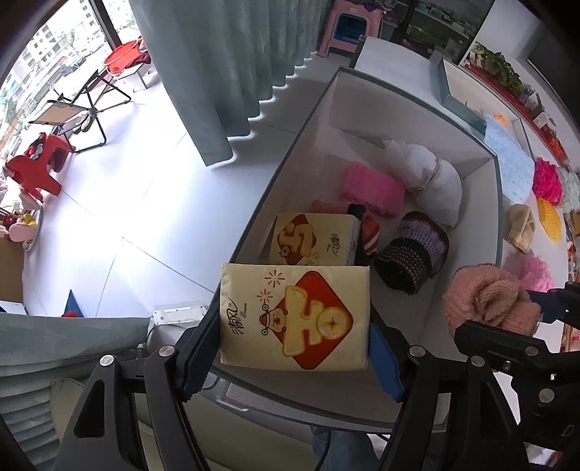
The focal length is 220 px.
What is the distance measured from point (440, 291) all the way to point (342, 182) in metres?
0.170

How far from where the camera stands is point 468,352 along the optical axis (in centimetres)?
7.7

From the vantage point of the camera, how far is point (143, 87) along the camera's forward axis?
1.026 metres

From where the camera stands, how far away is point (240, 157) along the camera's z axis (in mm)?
895

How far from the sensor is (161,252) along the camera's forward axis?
0.797 meters

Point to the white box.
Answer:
(486,152)

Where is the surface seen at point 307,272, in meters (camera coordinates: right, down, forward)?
(0.007, 0.011, 0.101)

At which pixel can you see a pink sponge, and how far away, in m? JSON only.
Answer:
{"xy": [373, 188], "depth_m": 0.223}

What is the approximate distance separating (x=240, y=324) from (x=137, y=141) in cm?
133.1

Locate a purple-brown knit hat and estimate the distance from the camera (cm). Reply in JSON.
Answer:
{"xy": [413, 253], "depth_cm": 18.3}

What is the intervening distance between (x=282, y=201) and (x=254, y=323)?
13.6 cm

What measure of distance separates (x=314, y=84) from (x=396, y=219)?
119.4cm

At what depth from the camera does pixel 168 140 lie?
920 mm

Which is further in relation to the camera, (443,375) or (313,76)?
(313,76)

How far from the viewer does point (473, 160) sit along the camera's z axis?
18.0 centimetres

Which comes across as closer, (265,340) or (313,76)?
(265,340)

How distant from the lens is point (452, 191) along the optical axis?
7.66 inches

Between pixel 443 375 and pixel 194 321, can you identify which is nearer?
pixel 443 375

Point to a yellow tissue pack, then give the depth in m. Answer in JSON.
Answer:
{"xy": [294, 319], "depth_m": 0.096}

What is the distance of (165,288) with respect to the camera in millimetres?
766

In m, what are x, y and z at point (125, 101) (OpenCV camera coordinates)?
(-1.174, -1.031, 0.991)
